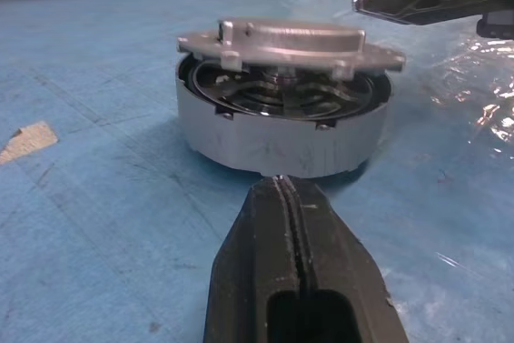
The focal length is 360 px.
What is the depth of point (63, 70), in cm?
23.4
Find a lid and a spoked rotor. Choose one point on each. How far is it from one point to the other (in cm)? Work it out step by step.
Lid: pixel (291, 42), depth ≈ 11.9 cm
Spoked rotor: pixel (278, 101), depth ≈ 13.2 cm
Gap in the image plane ≈ 1.8 cm
Depth gap = 13.2 − 11.9 = 1.3 cm
Distance = √(gap in the image plane² + depth gap²) = √(1.8² + 1.3²) = 2.2 cm
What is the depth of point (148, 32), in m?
0.311
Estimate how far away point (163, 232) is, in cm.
12.3
